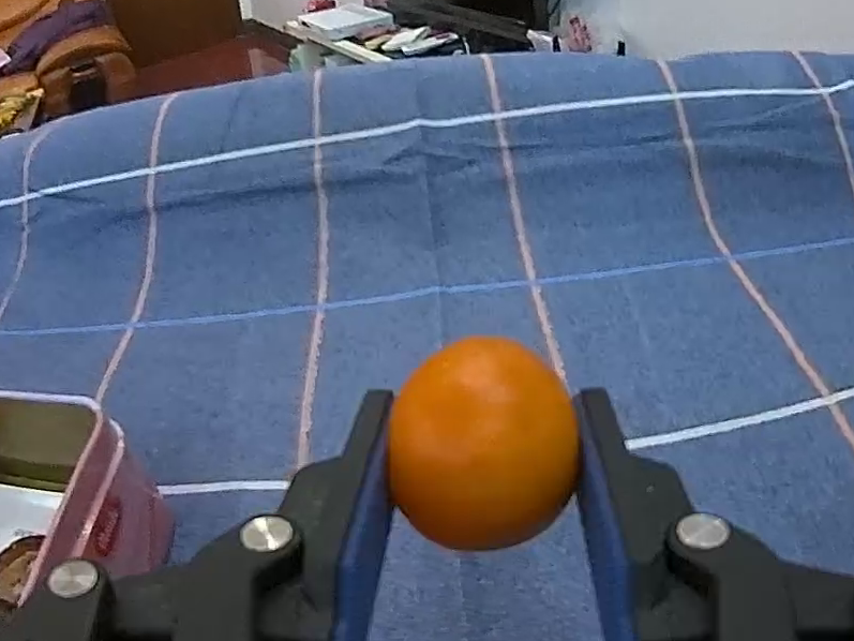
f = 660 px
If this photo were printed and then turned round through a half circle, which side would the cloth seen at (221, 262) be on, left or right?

Right

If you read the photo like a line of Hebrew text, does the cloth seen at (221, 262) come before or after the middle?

After

